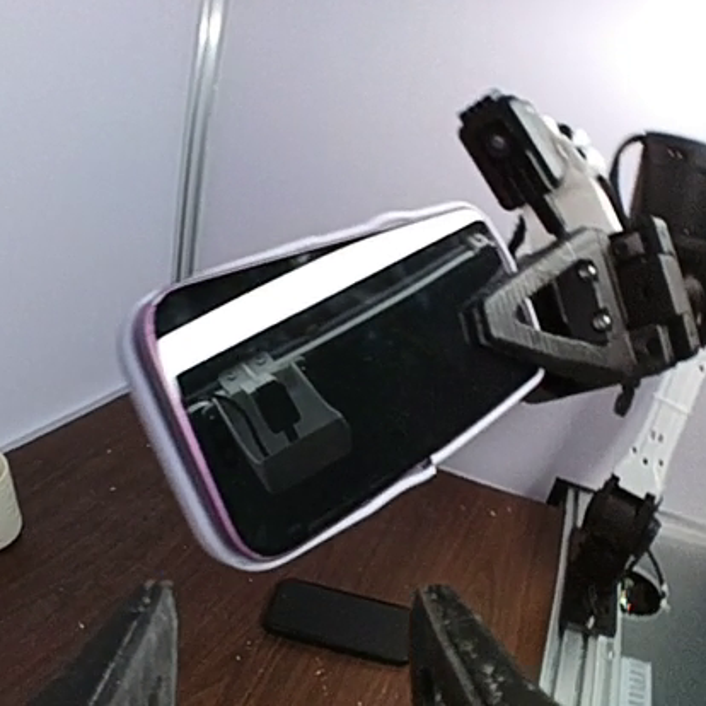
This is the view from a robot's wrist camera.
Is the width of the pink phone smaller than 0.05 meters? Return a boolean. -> false
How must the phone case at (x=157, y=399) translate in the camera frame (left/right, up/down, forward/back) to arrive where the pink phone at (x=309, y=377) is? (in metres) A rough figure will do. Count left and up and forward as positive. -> [-0.04, +0.00, +0.02]
